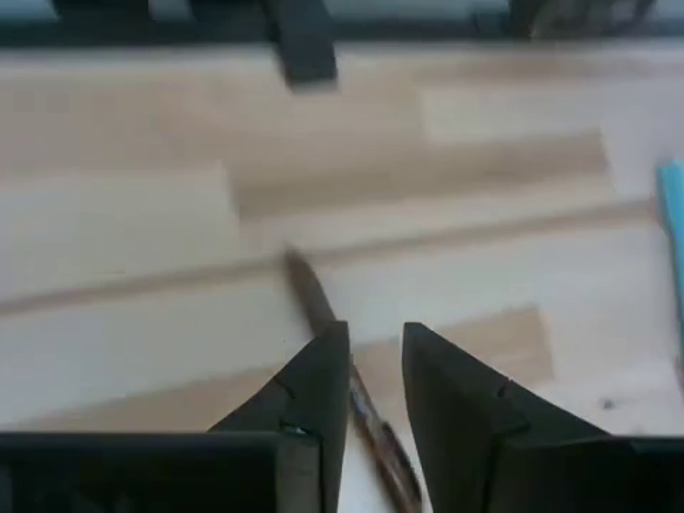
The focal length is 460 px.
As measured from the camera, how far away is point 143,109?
0.197 m

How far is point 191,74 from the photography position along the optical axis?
8.14 inches

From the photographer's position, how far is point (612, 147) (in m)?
0.269

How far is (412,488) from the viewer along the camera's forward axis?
192 mm

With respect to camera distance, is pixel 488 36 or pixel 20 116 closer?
pixel 20 116

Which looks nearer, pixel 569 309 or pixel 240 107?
pixel 240 107

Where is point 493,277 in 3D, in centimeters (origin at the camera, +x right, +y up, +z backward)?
(7.4, -1.0, -22.8)

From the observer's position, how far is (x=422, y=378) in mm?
88

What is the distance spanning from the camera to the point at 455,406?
0.236 feet

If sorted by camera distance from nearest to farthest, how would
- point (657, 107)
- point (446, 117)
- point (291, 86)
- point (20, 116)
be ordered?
point (20, 116) < point (291, 86) < point (446, 117) < point (657, 107)

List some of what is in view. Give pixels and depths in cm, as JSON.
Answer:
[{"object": "dark brown pen", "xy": [312, 295], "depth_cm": 19.8}]

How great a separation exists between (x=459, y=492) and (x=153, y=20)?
0.733 ft

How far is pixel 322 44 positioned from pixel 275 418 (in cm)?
20.1

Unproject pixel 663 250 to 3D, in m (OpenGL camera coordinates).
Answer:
(0.182, 0.004, -0.263)

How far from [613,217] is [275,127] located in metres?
0.190

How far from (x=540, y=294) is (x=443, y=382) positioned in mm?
178

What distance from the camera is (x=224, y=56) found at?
0.213 metres

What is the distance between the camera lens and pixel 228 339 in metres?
0.187
